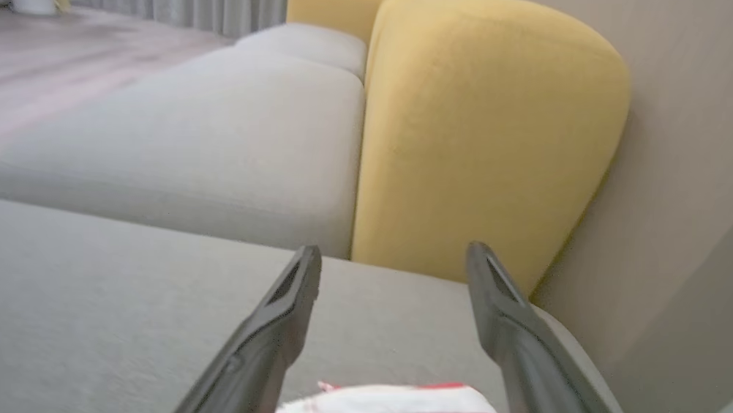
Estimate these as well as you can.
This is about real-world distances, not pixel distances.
The segment joining the point at (493,319) and the point at (92,239) has a length of 432 mm.
The real-world distance between the point at (515,32) and the point at (87,265) is approximately 496 mm.
Of the point at (493,319) and the point at (231,33), the camera is closer to the point at (493,319).
The front-to-back separation from the point at (667,130) back to the point at (101,190) is 129 mm.
The distance from the point at (231,33) to the point at (667,130) is 3749 mm.
The camera is separated from the point at (92,239) by 380 mm.
Of the point at (87,265) and the point at (515,32), the more distant from the viewpoint is the point at (515,32).
